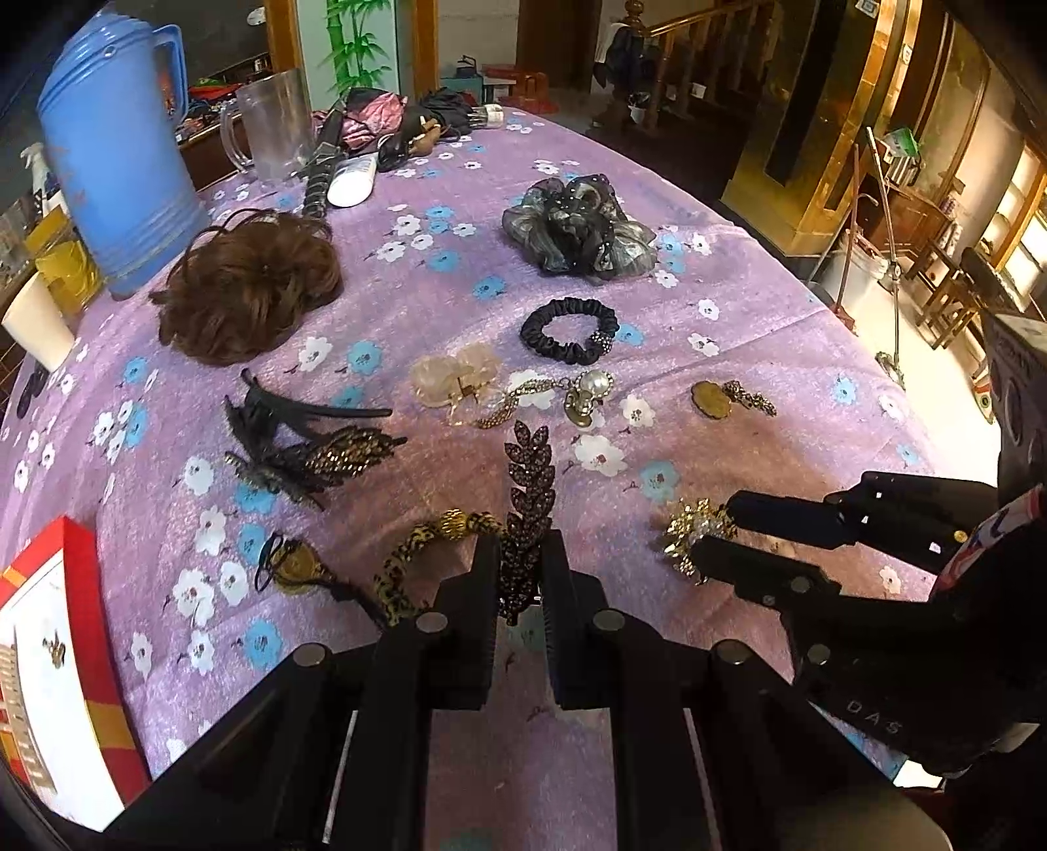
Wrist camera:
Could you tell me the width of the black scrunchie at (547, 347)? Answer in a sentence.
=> That'd be about 50mm.
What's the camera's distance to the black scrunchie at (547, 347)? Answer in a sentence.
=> It's about 211mm away.
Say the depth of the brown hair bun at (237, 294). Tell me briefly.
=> Maybe 176mm.
